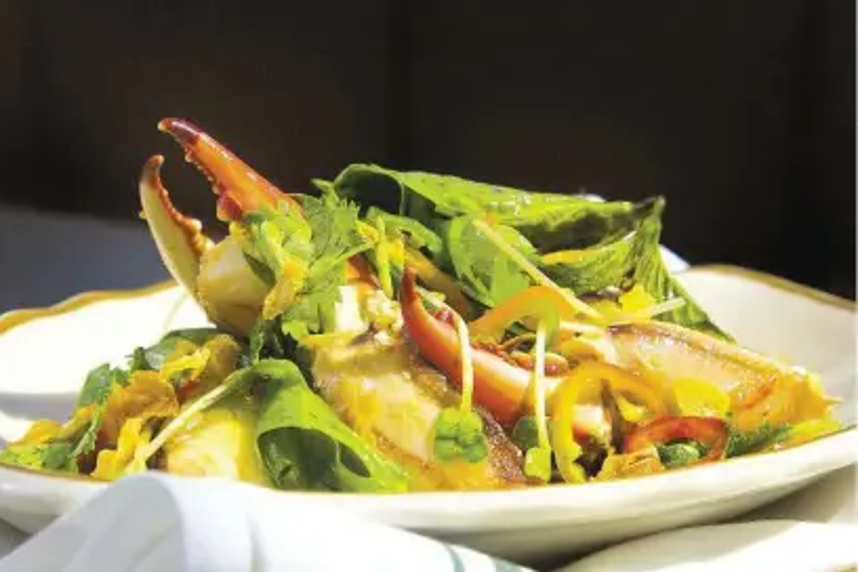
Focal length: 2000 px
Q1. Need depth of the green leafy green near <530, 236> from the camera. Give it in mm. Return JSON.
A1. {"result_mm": 563}

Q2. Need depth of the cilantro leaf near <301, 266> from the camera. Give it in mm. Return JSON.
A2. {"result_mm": 487}

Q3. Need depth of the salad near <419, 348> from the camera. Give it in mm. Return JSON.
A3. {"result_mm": 484}

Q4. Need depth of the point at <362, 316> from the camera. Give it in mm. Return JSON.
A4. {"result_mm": 500}

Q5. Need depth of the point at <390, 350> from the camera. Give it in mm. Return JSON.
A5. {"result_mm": 485}

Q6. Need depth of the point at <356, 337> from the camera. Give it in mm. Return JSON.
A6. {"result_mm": 488}

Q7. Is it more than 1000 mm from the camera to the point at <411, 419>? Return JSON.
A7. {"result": false}

